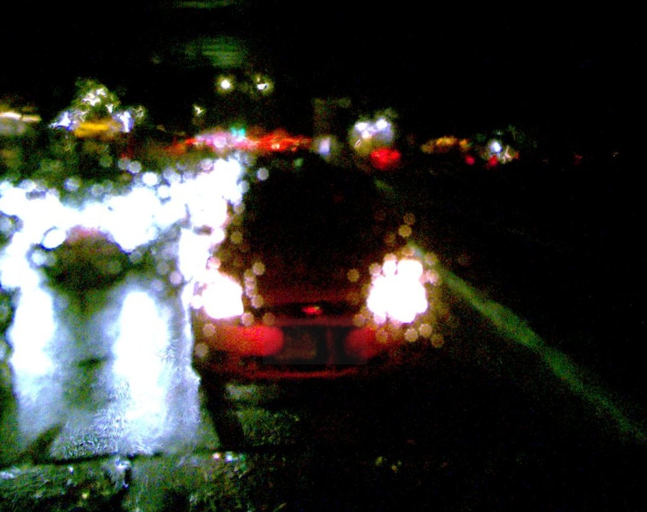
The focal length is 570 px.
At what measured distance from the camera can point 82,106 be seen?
63.5 m

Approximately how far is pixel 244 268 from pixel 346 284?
2.70 feet

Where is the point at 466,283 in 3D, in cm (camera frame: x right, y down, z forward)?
(165, 29, 669)

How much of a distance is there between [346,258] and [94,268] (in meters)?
5.22

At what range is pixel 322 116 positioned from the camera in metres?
40.7

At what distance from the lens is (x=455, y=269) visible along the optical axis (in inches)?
294

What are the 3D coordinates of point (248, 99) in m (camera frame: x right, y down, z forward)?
(-10.46, -21.74, 76.90)

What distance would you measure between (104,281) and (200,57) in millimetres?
13447

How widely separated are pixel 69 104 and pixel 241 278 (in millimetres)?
79179

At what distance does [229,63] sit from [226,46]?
119 inches

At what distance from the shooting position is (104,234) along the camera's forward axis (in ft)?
27.0

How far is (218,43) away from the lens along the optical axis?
1658cm

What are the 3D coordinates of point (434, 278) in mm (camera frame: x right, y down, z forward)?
(1412, 266, 7364)

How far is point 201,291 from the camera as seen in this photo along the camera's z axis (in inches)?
155

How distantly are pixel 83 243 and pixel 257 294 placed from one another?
5.37 meters

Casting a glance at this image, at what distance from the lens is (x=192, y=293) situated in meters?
4.10

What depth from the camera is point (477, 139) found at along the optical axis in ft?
196

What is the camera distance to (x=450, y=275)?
706 cm
